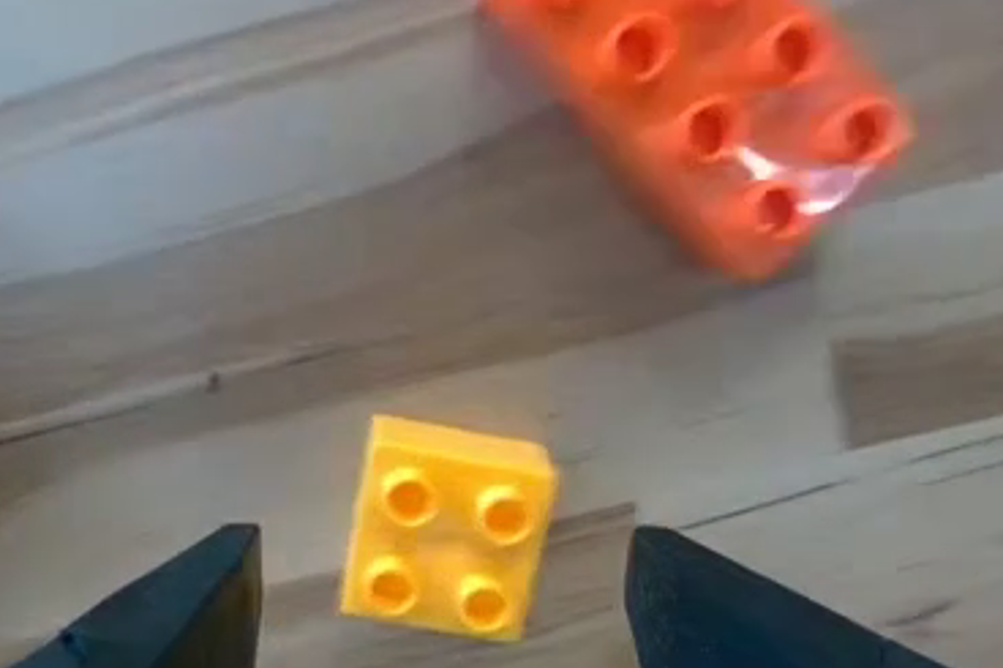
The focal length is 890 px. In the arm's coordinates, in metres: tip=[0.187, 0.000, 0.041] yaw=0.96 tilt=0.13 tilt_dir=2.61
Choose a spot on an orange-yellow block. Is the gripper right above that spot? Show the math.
Orange-yellow block: at (456, 500)
Spot straight below the gripper: (445, 491)
Error right in the picture ≈ 0.003 m
Error up in the picture ≈ -0.002 m
Picture right, in the arm's axes = (cos(yaw), sin(yaw)) = (cos(0.96), sin(0.96)) = (0.574, 0.819)
Picture up, in the arm's axes = (-sin(yaw), cos(yaw)) = (-0.819, 0.574)
Move = error right · picture right + error up · picture up = 0.003 · (0.574, 0.819) + (-0.002) · (-0.819, 0.574) = (0.003, 0.001) m
Target = tip + move = (0.187, 0.000) + (0.003, 0.001) = (0.190, 0.001) m
Distance to move = √(0.003² + 0.001²) = 0.003 m
Lined up (within 0.02 m)? 0.003 < 0.02, so yes
